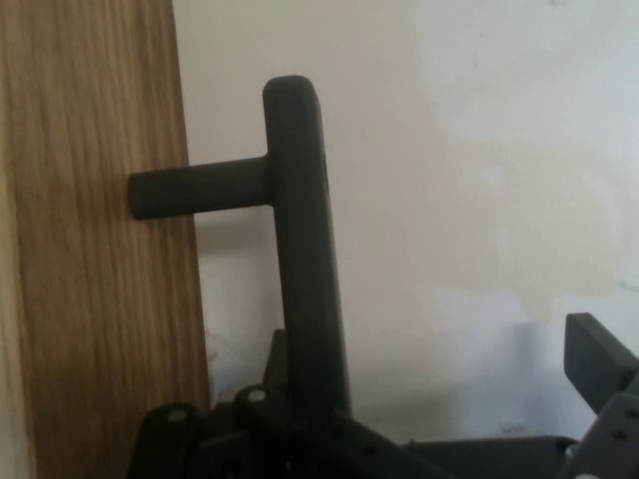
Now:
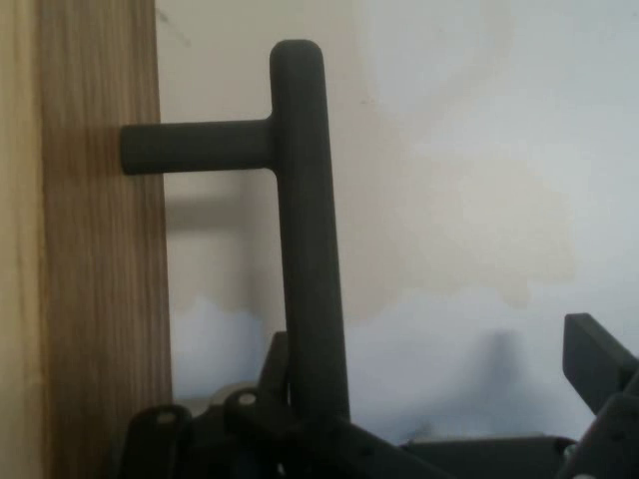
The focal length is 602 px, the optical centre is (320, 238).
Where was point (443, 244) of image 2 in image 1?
out of view
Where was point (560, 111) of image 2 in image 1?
out of view
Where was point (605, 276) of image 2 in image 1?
out of view
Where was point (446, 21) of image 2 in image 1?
out of view
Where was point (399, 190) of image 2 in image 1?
out of view
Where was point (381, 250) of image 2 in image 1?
out of view
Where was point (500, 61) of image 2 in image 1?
out of view
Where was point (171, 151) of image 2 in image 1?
moved
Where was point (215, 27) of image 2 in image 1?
out of view
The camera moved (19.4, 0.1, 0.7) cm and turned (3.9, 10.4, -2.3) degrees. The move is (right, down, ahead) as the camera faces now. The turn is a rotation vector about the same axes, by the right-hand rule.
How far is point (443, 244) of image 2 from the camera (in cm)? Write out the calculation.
Same point in image 1: out of view, so can't triangulate
Estimated depth ≈ 23.3 cm
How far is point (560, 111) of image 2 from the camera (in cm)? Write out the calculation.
Same point in image 1: out of view, so can't triangulate
Estimated depth ≈ 24.1 cm
